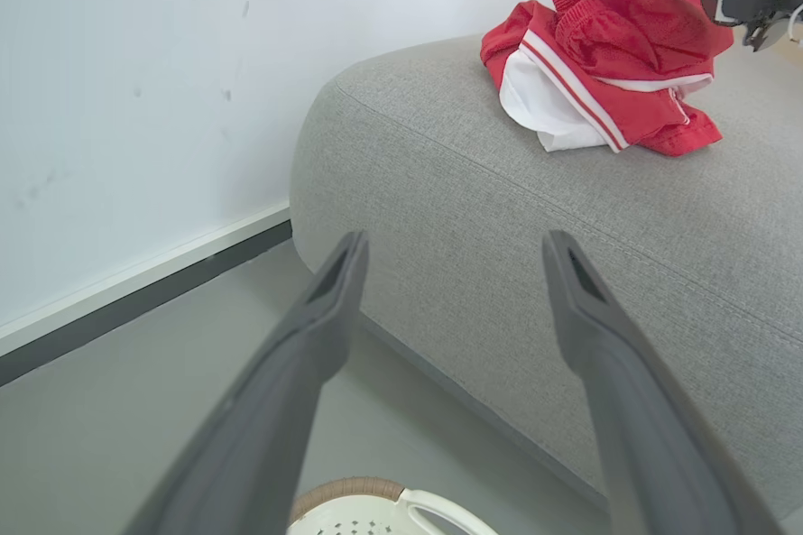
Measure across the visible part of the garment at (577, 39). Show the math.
Actual size ≈ 21.4 cm
Edges: (484, 36), (728, 46)
Size in the image = √((728 − 484)² + (46 − 36)²) = 244 px
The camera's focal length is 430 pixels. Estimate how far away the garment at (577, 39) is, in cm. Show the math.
Distance = focal length × actual size / size in the image = 430 × 21.4 / 244 = 37.7 cm
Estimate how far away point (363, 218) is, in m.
0.411
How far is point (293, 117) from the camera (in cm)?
57.9
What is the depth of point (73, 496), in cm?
36.8
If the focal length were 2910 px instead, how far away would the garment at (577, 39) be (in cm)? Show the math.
Distance = focal length × actual size / size in the image = 2910 × 21.4 / 244 = 255.2 cm
